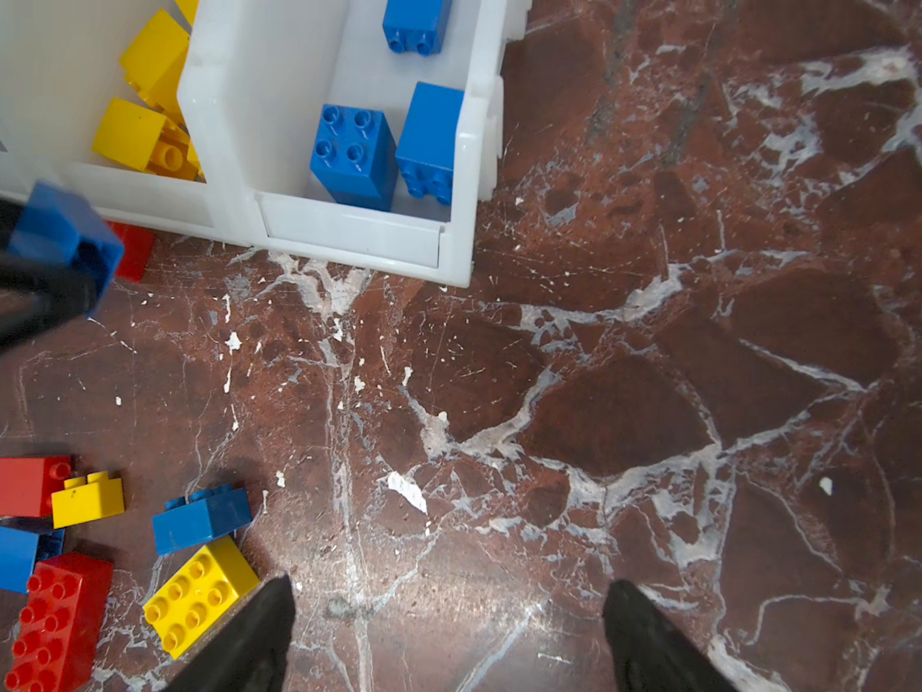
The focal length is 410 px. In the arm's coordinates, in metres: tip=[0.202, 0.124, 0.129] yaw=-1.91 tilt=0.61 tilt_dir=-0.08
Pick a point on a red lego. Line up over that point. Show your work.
Red lego: at (61, 617)
Going straight down, the gripper lands at: (480, 495)
Gap right in the image ≈ -0.226 m
Gap up in the image ≈ -0.062 m
Image right, in the arm's axes = (cos(yaw), sin(yaw)) = (cos(-1.91), sin(-1.91)) = (-0.333, -0.943)
Image up, in the arm's axes = (-sin(yaw), cos(yaw)) = (0.943, -0.333)
Move = gap right × image right + gap up × image up = -0.226 × (-0.333, -0.943) + (-0.062) × (0.943, -0.333) = (0.017, 0.234) m
Target = tip + move = (0.202, 0.124) + (0.017, 0.234) = (0.219, 0.358) m
Length of the move = √(0.017² + 0.234²) = 0.235 m
Lined up before moving (within 0.02 m)? 0.235 ≥ 0.02, so no
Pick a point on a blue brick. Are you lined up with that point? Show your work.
Blue brick: at (435, 107)
Going straight down, the gripper lands at: (480, 495)
Gap right in the image ≈ -0.016 m
Gap up in the image ≈ 0.181 m
Image right, in the arm's axes = (cos(yaw), sin(yaw)) = (cos(-1.91), sin(-1.91)) = (-0.333, -0.943)
Image up, in the arm's axes = (-sin(yaw), cos(yaw)) = (0.943, -0.333)
Move = gap right × image right + gap up × image up = -0.016 × (-0.333, -0.943) + 0.181 × (0.943, -0.333) = (0.176, -0.045) m
Target = tip + move = (0.202, 0.124) + (0.176, -0.045) = (0.378, 0.079) m
Length of the move = √(0.176² + (-0.045)²) = 0.182 m
Lined up (within 0.02 m)? 0.182 ≥ 0.02, so no
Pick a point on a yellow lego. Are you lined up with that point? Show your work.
Yellow lego: at (214, 577)
Going straight down, the gripper lands at: (480, 495)
Gap right in the image ≈ -0.138 m
Gap up in the image ≈ -0.039 m
Image right, in the arm's axes = (cos(yaw), sin(yaw)) = (cos(-1.91), sin(-1.91)) = (-0.333, -0.943)
Image up, in the arm's axes = (-sin(yaw), cos(yaw)) = (0.943, -0.333)
Move = gap right × image right + gap up × image up = -0.138 × (-0.333, -0.943) + (-0.039) × (0.943, -0.333) = (0.009, 0.143) m
Target = tip + move = (0.202, 0.124) + (0.009, 0.143) = (0.211, 0.267) m
Length of the move = √(0.009² + 0.143²) = 0.143 m
Lined up (within 0.02 m)? 0.143 ≥ 0.02, so no
